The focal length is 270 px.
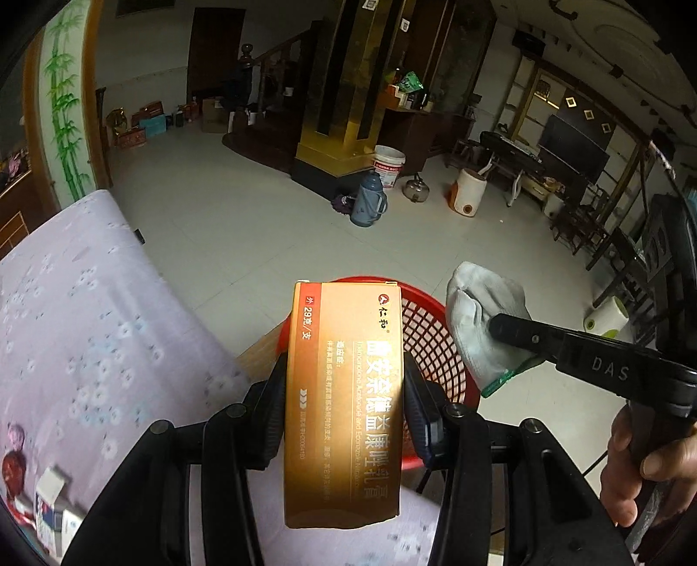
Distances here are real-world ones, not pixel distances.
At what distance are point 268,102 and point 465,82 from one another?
3.11 m

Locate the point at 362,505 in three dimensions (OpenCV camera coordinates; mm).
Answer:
(6, 79, 75)

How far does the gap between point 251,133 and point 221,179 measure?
876mm

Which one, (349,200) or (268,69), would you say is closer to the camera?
(349,200)

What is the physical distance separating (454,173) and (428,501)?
3.68 meters

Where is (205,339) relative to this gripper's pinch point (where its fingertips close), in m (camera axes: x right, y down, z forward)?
(-0.145, 0.016, 0.114)

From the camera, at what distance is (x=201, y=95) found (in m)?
2.93

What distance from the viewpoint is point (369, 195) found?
5.213ft

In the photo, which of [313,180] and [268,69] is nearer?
[313,180]

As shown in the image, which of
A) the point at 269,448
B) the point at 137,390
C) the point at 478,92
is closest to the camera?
the point at 269,448

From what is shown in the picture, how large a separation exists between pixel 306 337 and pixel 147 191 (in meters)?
2.43

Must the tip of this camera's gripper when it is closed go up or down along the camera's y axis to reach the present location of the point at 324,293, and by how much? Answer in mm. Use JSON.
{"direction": "up", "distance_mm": 33}

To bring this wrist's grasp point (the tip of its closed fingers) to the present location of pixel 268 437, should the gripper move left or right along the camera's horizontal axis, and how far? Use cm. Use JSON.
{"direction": "left", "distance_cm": 2.4}

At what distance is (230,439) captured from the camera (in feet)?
0.20

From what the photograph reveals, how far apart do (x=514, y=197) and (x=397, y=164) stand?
1935mm

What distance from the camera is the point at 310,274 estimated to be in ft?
4.56

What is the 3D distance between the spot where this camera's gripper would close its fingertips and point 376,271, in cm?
139.1

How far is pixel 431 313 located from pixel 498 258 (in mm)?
1978

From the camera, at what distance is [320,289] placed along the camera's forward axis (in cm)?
10.9

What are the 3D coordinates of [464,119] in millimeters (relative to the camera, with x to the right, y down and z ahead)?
(1944, -2820, 3487)

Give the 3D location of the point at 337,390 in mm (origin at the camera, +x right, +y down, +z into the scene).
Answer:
(-4, 37, 93)

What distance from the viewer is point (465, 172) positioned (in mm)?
2072

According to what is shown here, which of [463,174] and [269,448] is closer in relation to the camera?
[269,448]

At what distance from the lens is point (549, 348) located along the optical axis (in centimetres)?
10.8

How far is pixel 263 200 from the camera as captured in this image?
1792mm

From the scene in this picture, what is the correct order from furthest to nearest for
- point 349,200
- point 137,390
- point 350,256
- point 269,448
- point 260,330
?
1. point 349,200
2. point 350,256
3. point 260,330
4. point 137,390
5. point 269,448

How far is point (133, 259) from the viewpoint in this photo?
29.1 centimetres
